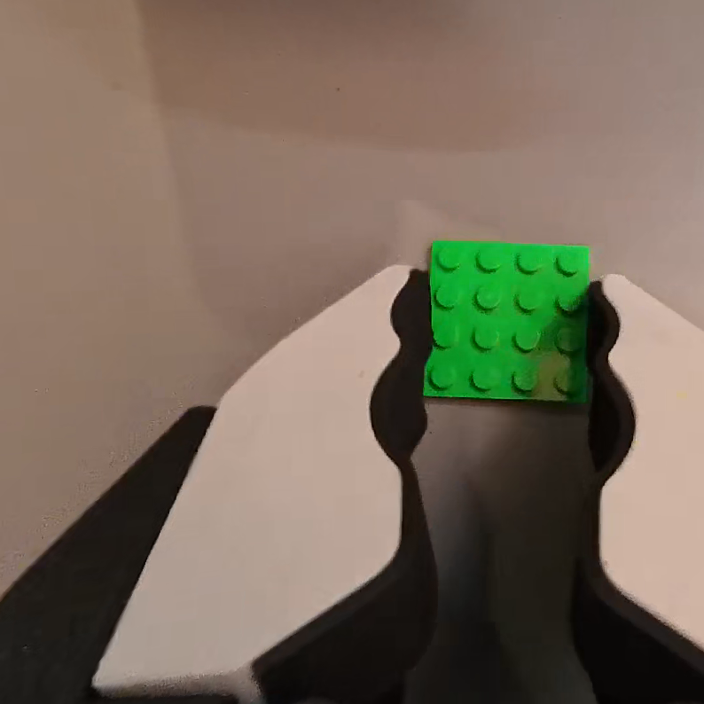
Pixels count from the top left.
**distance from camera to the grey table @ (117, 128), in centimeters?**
16.8

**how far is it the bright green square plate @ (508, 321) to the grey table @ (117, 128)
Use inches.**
3.7

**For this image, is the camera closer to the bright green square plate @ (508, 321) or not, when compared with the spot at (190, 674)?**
No

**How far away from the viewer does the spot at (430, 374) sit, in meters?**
0.140

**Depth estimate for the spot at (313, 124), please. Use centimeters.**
15.9

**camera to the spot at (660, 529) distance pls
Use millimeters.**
71

